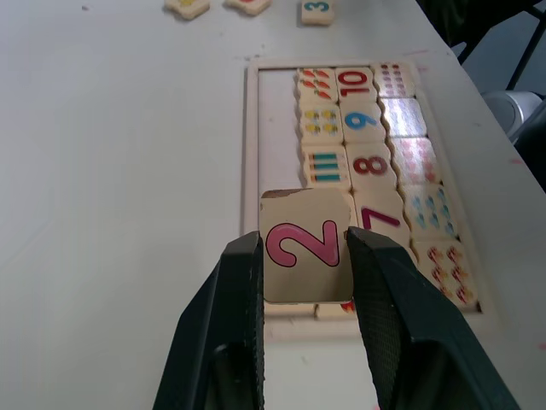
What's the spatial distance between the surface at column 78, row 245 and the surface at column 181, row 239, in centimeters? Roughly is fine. approx. 6 cm
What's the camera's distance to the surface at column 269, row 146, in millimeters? approx. 224 mm
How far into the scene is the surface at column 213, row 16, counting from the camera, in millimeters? approx. 293 mm
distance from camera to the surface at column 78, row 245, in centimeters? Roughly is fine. approx. 19 cm
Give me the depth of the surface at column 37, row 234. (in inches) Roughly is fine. approx. 8 in
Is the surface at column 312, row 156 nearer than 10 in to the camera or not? yes
